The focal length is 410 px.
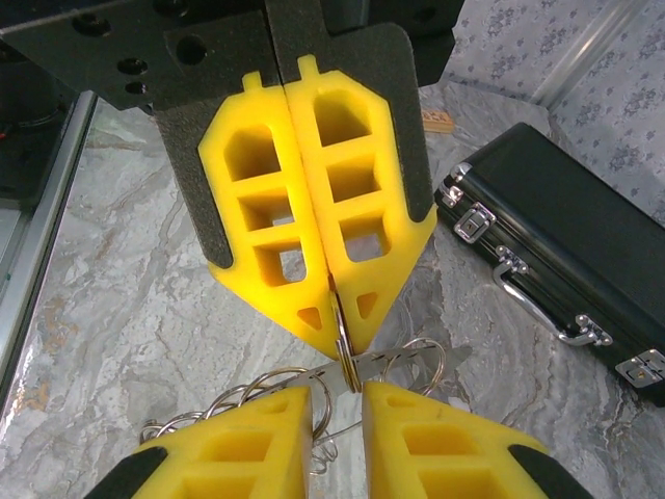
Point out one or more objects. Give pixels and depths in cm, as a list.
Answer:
- black case (551, 239): 37.0 cm

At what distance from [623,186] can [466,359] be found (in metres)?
0.50

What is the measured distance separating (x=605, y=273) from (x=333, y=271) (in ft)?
1.21

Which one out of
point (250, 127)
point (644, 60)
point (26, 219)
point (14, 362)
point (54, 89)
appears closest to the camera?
point (250, 127)

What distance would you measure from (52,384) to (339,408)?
0.17m

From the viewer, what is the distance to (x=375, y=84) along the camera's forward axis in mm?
80

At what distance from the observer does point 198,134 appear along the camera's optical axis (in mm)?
81

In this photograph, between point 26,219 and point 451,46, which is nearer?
point 451,46

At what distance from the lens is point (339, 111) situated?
0.277 ft

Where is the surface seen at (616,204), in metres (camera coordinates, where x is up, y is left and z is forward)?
(0.052, -0.324, 0.461)

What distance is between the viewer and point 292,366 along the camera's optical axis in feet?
0.94

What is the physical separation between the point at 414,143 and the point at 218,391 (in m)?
0.23

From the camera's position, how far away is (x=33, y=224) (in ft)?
0.94

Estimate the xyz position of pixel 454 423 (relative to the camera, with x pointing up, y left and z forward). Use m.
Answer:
(-0.030, -0.021, 0.071)

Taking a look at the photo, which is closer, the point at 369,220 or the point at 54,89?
the point at 369,220

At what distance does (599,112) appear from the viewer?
69.3 centimetres

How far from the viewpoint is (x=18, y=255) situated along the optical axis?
0.883 ft

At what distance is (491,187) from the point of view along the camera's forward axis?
15.29 inches
